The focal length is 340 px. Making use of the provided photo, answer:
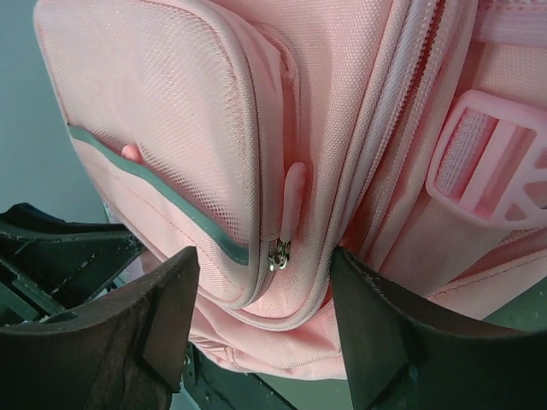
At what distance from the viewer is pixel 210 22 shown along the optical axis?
4.06 inches

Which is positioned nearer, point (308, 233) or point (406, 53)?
point (406, 53)

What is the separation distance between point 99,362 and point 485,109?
0.104 m

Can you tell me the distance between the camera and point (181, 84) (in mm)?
127

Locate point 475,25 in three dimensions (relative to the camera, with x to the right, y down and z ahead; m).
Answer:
(0.052, -0.047, 0.084)

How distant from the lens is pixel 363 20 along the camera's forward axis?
8.4cm

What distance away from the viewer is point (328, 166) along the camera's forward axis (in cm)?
10.7

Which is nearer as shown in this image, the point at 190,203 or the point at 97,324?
the point at 97,324

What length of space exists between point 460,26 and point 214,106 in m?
0.076

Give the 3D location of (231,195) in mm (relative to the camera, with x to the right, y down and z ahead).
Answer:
(-16, -5, 129)

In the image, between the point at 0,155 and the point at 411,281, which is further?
the point at 0,155

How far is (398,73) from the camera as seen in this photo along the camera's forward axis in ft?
0.281

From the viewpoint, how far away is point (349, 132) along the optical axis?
98 millimetres

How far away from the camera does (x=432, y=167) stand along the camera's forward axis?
97 millimetres

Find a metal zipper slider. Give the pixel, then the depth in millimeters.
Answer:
[278, 252], 138 millimeters

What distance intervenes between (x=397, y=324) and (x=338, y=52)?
72mm

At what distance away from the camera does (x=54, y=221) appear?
0.936ft
